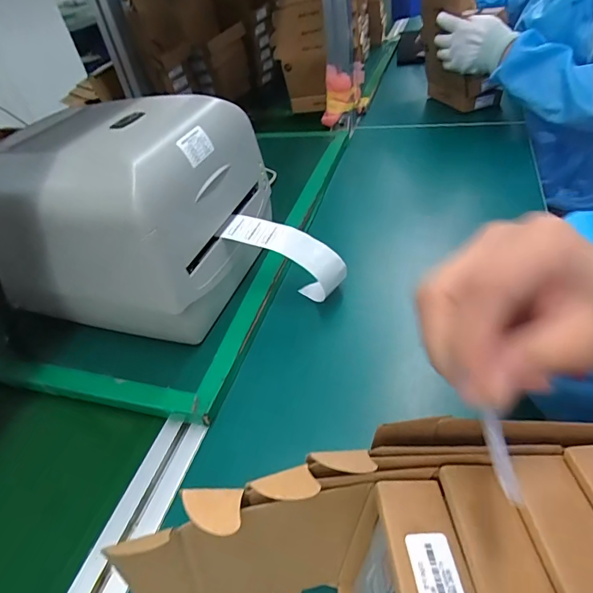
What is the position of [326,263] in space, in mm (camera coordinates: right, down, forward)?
(30, -34, 420)

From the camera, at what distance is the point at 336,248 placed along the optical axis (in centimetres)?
94.9

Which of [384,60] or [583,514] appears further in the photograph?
[384,60]

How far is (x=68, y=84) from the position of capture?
5.088 ft

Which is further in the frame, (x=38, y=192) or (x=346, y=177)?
(x=346, y=177)

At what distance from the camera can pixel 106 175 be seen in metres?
0.317

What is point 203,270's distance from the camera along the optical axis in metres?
0.381

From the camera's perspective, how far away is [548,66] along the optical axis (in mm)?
589

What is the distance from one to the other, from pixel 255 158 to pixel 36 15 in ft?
4.781

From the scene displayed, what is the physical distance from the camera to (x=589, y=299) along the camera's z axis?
153 millimetres

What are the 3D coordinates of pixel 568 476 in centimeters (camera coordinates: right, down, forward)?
(11.0, 7.3, 16.8)

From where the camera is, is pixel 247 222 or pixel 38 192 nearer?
pixel 38 192

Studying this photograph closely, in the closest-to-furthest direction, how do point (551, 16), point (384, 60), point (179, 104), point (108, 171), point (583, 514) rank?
point (583, 514), point (108, 171), point (179, 104), point (551, 16), point (384, 60)

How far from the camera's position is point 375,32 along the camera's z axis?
1040 mm

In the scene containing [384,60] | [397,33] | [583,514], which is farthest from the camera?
[397,33]

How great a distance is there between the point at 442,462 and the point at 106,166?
30.4 centimetres

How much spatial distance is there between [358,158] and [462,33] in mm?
249

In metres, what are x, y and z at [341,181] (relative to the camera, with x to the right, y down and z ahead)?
(0.091, -0.231, 0.839)

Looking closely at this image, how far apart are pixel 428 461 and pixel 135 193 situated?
10.37 inches

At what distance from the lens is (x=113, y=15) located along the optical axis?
706mm

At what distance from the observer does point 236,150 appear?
42.1 cm

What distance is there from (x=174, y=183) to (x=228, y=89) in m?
0.663

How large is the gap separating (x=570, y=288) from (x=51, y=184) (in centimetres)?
35.0
